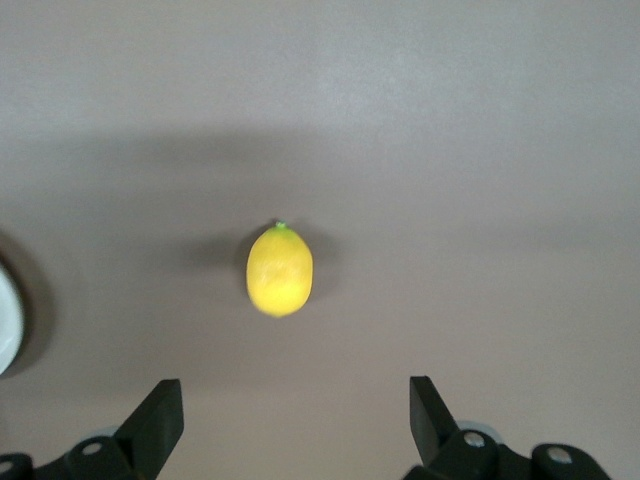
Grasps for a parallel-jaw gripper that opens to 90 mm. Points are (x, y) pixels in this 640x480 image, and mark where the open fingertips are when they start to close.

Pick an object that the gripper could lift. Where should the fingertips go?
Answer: [[237, 268], [323, 268]]

